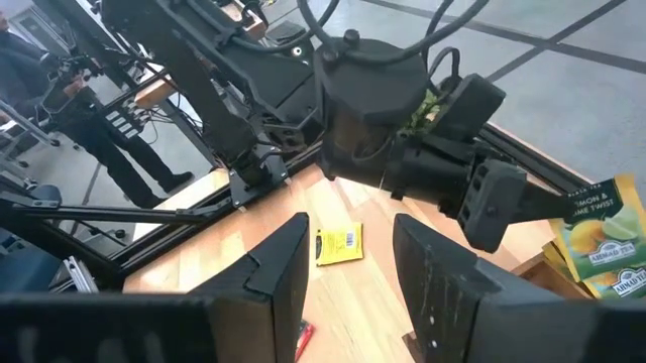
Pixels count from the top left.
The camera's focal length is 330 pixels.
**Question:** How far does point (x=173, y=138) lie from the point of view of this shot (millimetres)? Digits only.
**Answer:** 2887

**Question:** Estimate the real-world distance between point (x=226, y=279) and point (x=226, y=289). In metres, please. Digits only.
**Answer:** 0.004

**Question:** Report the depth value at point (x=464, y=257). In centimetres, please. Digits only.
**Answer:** 7.8

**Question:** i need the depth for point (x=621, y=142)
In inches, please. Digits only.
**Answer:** 50.1

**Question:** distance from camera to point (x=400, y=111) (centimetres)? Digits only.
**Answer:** 20.5

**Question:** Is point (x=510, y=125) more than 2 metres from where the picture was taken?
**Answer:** no

